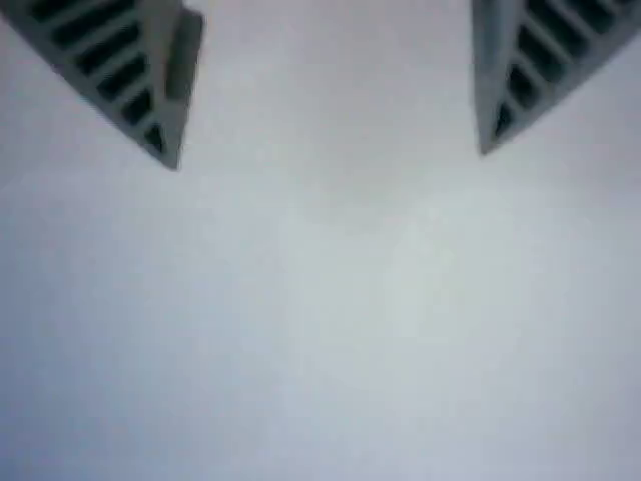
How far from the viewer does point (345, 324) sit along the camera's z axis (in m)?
0.167

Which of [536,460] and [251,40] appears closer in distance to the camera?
[536,460]

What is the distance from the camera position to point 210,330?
170mm

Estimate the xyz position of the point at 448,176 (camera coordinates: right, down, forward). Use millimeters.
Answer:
(51, -25, 181)

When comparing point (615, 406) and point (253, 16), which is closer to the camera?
point (615, 406)

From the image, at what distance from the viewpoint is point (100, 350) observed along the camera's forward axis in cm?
17.0

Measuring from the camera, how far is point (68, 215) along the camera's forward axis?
0.616 ft

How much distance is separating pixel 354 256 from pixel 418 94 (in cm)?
7.6

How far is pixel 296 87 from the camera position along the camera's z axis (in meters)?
0.198

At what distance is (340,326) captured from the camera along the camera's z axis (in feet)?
0.547

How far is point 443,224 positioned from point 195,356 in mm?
106

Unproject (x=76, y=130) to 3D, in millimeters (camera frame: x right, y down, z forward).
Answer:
(-107, -48, 199)

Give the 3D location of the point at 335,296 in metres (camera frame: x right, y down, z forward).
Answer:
(0.006, 0.021, 0.170)

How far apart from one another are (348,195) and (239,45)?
0.089m

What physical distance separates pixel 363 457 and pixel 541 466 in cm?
5.8

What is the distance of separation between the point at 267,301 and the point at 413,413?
0.214 feet

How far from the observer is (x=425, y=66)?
19.6 centimetres

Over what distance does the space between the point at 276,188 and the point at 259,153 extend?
0.018 meters

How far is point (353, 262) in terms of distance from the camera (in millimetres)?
173

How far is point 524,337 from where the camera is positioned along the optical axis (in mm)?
161
